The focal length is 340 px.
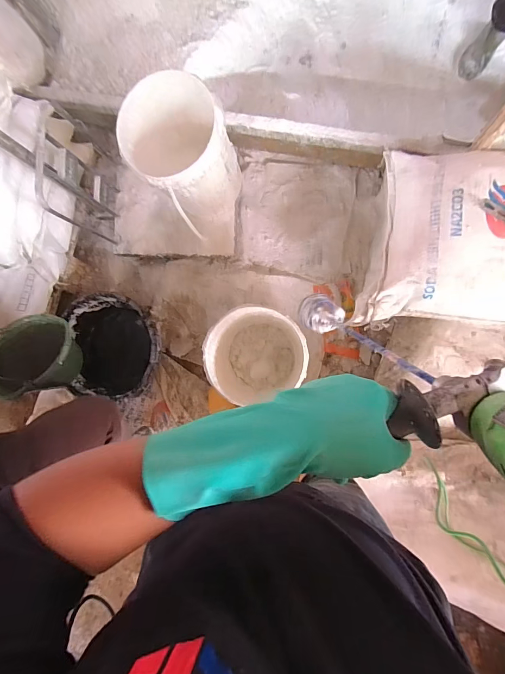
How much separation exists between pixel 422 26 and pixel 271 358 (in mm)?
1466

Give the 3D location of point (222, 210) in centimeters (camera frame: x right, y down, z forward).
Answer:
(-11.1, -48.0, 129.8)

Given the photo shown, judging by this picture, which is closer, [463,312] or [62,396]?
[463,312]

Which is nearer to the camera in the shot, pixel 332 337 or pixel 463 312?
pixel 463 312

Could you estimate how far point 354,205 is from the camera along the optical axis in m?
1.374

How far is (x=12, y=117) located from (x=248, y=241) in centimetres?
87.2

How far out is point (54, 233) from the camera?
1283mm

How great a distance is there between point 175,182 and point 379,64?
3.572 ft

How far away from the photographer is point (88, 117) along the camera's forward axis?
133.2cm

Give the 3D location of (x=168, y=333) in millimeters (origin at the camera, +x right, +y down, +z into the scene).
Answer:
(-355, -14, 1451)

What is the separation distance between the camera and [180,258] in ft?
4.693

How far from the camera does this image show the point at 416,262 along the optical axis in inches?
34.02

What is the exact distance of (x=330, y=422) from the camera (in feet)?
0.848

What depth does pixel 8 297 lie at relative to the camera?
1.208 metres

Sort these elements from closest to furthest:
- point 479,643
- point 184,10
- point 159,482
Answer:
point 159,482 < point 479,643 < point 184,10

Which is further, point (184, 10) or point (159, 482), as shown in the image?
point (184, 10)

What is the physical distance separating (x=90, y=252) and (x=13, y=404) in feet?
2.390

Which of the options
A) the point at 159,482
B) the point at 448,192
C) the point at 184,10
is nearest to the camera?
the point at 159,482

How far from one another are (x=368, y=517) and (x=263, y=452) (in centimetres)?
40.4

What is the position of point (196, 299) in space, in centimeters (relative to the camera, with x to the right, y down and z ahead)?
(-23.3, -15.4, 142.4)

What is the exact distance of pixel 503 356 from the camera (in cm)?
95.7

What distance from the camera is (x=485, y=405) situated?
0.984 ft

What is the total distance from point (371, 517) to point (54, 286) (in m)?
1.364
